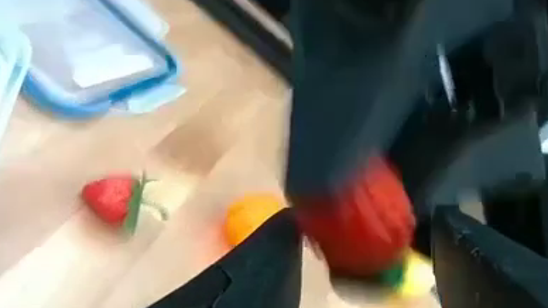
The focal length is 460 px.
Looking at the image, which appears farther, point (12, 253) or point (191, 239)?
point (191, 239)

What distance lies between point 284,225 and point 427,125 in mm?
65

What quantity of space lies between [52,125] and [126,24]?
0.182 meters

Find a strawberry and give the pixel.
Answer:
[122, 199]

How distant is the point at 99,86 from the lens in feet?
1.247

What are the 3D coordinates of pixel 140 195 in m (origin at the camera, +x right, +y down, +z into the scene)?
(-0.085, 0.027, 0.304)

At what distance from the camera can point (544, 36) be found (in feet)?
0.443

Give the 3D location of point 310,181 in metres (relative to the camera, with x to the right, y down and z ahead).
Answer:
(0.008, 0.006, 0.094)

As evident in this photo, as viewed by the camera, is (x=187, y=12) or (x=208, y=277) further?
(x=187, y=12)

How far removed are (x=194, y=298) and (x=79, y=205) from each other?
10.28 inches

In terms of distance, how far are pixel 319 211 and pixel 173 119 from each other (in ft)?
1.151

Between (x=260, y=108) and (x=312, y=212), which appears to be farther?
(x=260, y=108)

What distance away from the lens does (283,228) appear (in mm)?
89

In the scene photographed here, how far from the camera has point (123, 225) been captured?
0.982ft

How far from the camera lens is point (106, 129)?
0.362 m

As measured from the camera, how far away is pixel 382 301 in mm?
433

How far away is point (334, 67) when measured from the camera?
0.103 metres

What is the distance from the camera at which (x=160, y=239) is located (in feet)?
1.050

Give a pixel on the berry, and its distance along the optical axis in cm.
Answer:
(353, 218), 9.1 cm
